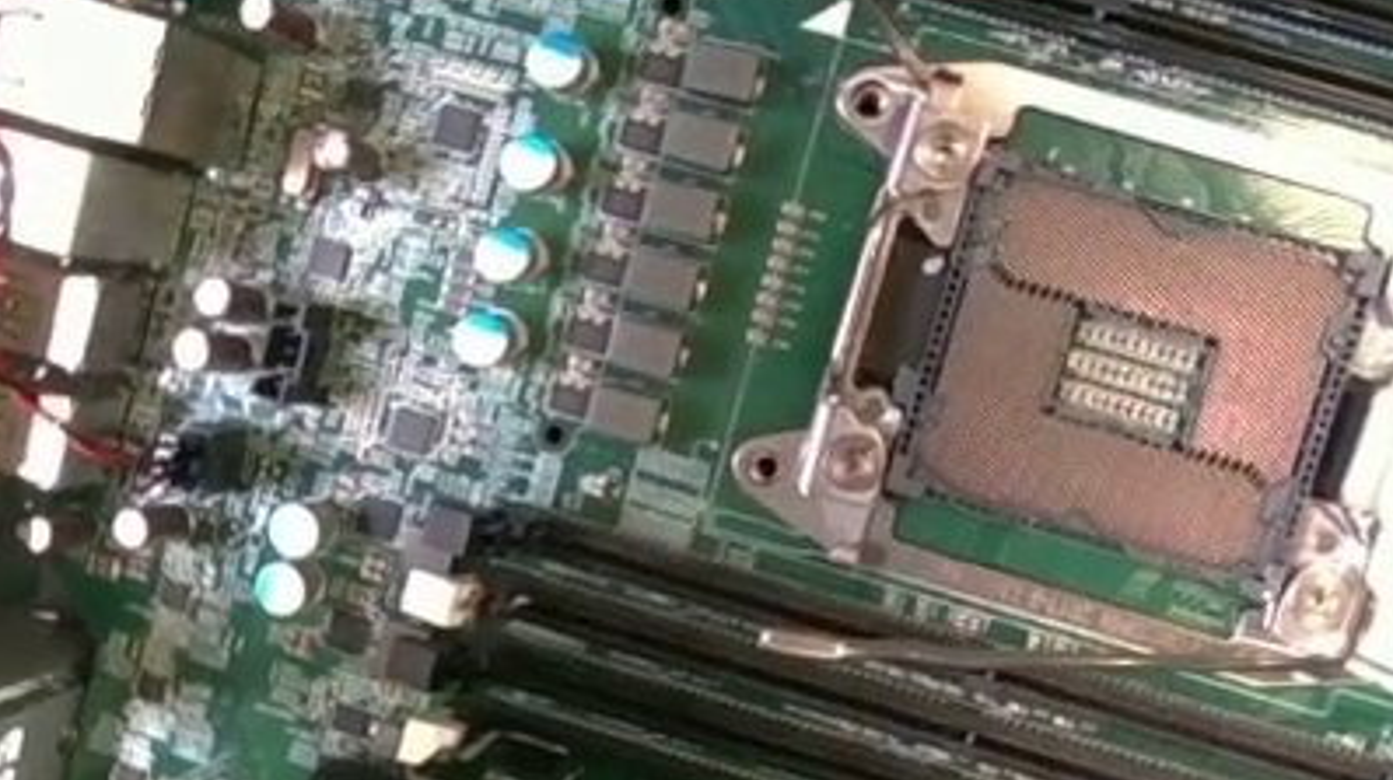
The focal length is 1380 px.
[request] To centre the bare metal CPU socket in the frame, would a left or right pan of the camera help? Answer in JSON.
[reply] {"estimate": "right"}
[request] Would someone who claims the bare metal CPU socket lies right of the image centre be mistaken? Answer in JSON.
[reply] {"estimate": "no"}
